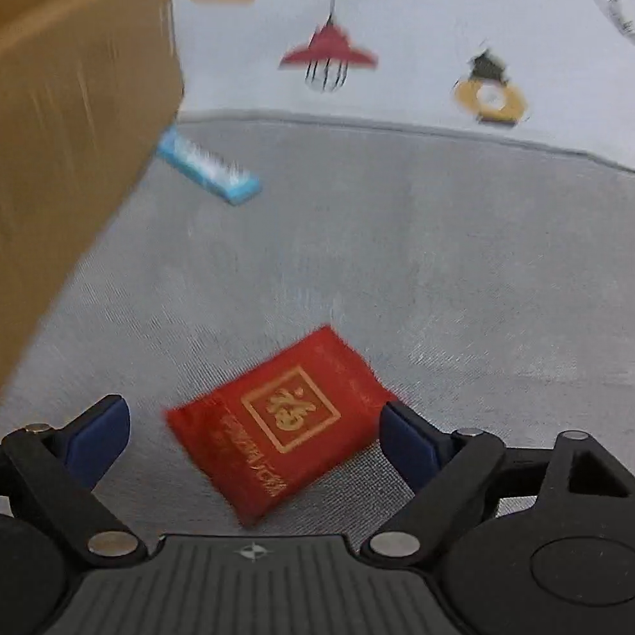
If the robot turns its camera a little to the right, does the box at pixel <0, 118> move toward the middle of the view?
Options: yes | no
no
Using clock directions with 12 straight ahead, is the box at pixel <0, 118> nearer 9 o'clock or 3 o'clock for someone in front of the camera facing it?
Options: 3 o'clock | 9 o'clock
3 o'clock
